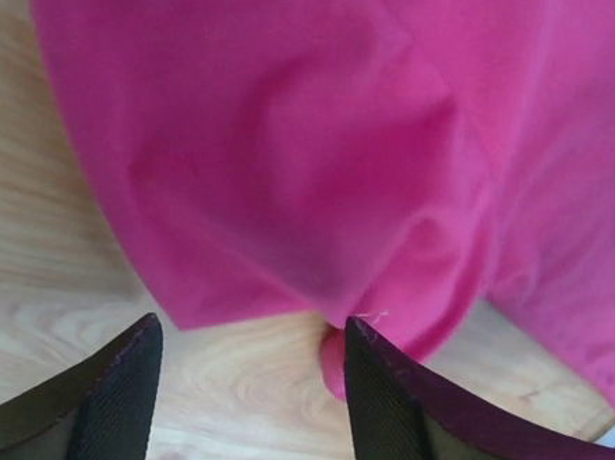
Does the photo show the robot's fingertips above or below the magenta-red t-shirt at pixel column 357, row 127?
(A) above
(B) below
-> (B) below
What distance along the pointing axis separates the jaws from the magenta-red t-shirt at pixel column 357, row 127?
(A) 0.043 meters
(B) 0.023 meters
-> (A) 0.043 meters
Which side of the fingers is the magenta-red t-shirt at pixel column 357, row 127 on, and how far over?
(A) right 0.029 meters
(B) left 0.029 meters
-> (A) right 0.029 meters
